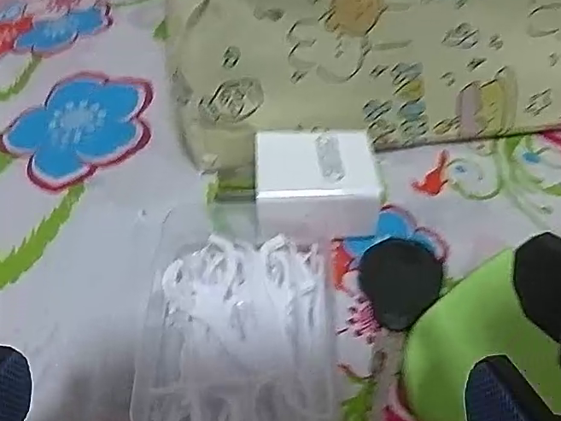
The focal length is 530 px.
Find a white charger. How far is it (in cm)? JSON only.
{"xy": [317, 184], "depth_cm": 18.5}
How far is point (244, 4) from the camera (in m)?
0.167
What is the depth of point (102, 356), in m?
0.169
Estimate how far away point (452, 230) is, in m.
0.200
